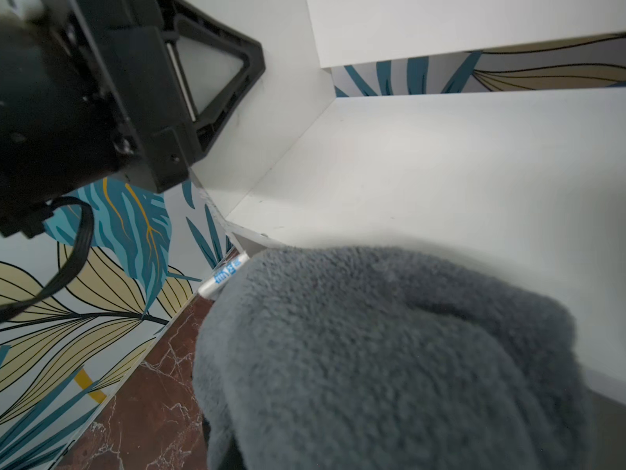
**Question:** What's nearer the camera in this picture, the spot at 559,142 or the spot at 59,402? Reply in plain English.
**Answer:** The nearer to the camera, of the spot at 559,142 and the spot at 59,402, is the spot at 559,142.

**Question:** What's nearer the camera in this picture, the spot at 186,355 or the spot at 315,137? Reply in plain English.
**Answer:** The nearer to the camera, of the spot at 186,355 and the spot at 315,137, is the spot at 315,137.

**Question:** What's nearer the camera in this picture, the spot at 471,105 or the spot at 576,85? Reply in plain English.
**Answer:** The nearer to the camera, of the spot at 471,105 and the spot at 576,85, is the spot at 471,105.

**Question:** Is the spot at 110,218 less than 0.8 m from the camera?
**Answer:** yes

**Question:** How far do you reckon the spot at 315,137 is from the spot at 186,355? Reply in plain English.
**Answer:** From the spot at 315,137 to the spot at 186,355 it is 0.372 m.

**Question:** Distance between the spot at 559,142 and the spot at 576,85 please
Reply in plain English.
**Answer:** Between the spot at 559,142 and the spot at 576,85, the distance is 0.311 m.

**Question:** In the actual world, the spot at 110,218 is how far from the spot at 471,105? Reply in plain English.
**Answer:** The actual distance between the spot at 110,218 and the spot at 471,105 is close to 0.461 m.

